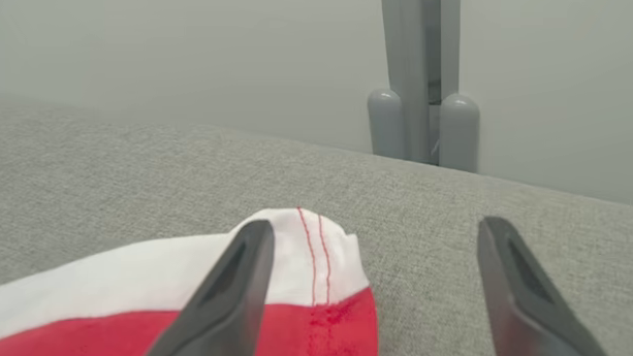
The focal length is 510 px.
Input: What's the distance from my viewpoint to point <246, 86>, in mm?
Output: 617 mm
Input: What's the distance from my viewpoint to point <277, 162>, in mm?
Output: 247 mm
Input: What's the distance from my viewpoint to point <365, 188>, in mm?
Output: 221 mm
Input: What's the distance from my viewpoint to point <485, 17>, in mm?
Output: 432 mm
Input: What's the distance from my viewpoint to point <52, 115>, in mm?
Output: 326 mm
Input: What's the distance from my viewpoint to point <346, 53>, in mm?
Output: 520 mm
